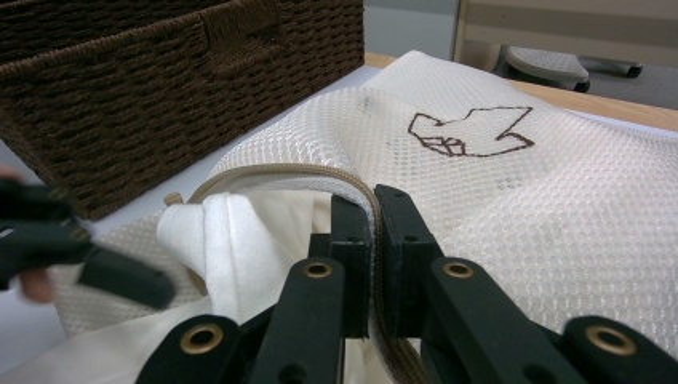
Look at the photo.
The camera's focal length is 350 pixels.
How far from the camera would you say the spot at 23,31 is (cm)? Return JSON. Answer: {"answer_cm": 39.0}
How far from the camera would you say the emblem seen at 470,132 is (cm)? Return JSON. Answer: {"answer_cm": 24.4}
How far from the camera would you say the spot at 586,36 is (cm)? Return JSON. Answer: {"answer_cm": 113.2}
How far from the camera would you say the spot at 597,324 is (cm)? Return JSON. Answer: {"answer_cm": 5.7}
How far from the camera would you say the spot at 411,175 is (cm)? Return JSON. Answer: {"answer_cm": 21.1}
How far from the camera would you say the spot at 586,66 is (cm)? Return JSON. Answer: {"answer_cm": 163.4}
